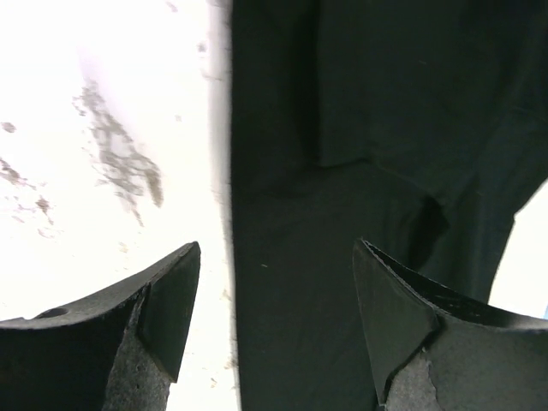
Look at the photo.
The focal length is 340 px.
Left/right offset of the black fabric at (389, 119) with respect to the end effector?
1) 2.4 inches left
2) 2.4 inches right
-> 2
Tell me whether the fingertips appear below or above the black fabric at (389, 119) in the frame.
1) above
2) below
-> 2
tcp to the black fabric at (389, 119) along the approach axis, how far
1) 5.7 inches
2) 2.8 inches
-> 2
